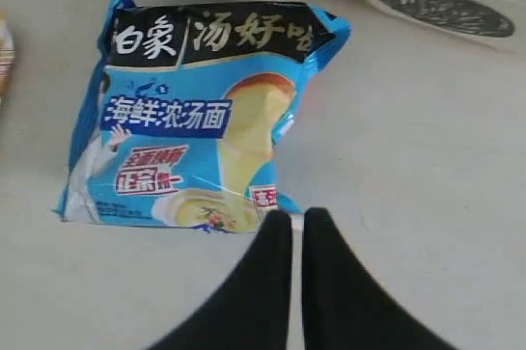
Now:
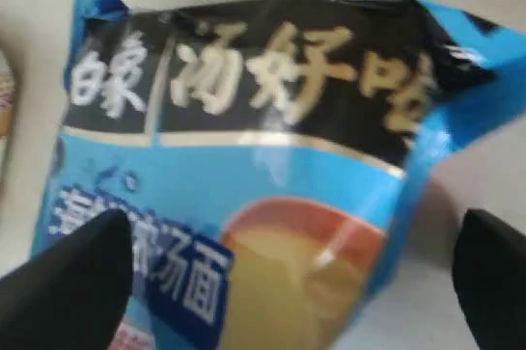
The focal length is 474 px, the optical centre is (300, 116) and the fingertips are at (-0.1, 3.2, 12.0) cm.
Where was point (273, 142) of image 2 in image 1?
[249, 56]
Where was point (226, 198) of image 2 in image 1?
[225, 82]
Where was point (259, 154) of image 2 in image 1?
[242, 63]
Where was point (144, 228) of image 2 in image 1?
[172, 107]
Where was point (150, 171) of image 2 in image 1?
[175, 82]
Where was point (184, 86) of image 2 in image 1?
[200, 41]
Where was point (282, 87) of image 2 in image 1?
[253, 36]
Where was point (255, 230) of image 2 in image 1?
[243, 88]
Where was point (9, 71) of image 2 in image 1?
[12, 49]
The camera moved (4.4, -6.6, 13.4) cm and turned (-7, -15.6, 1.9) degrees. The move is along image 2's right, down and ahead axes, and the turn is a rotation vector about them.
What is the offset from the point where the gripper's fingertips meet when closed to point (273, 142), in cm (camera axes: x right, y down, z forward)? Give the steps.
Match in image 1: (249, 56)
Lens distortion: small
With the camera's turn undone = (249, 56) rotated by (7, 15.6, -1.9) degrees = (376, -5)
Disparity in y = -5 - 142 = -147 px
Pixels from centre = -5 - 116 = -121 px
Depth = (focal length * move down - pixels from centre * move ahead) / disparity = (474 * (-6.6) - (-121) * 13.4) / (-147) = (-3128.4 - (-1621.4)) / (-147) = -1507 / (-147) = 10.3 cm
Right of the camera = (x - centre x) * depth / focal length = (273 - 300) * 10.3 / 474 = -0.6 cm
Down from the camera = (y - centre y) * depth / focal length = (142 - 116) * 10.3 / 474 = 0.6 cm
Offset = (right, down, depth) - fingertips = (-0.6, 0.6, 10.3) - (-0.1, 3.2, 12.0) = (-0.5, -2.6, -1.7) cm
Between the fingers? no
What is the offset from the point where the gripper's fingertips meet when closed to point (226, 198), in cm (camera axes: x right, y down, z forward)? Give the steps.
Match in image 1: (225, 82)
Lens distortion: small
With the camera's turn undone = (225, 82) rotated by (7, 15.6, -1.9) degrees = (353, 23)
Disparity in y = 23 - 198 = -175 px
Pixels from centre = 23 - 116 = -93 px
Depth = (focal length * move down - pixels from centre * move ahead) / disparity = (474 * (-6.6) - (-93) * 13.4) / (-175) = (-3128.4 - (-1246.2)) / (-175) = -1882.2 / (-175) = 10.8 cm
Right of the camera = (x - centre x) * depth / focal length = (226 - 300) * 10.8 / 474 = -1.7 cm
Down from the camera = (y - centre y) * depth / focal length = (198 - 116) * 10.8 / 474 = 1.9 cm
Offset = (right, down, depth) - fingertips = (-1.7, 1.9, 10.8) - (-0.1, 3.2, 12.0) = (-1.6, -1.3, -1.2) cm
Between the fingers? maybe
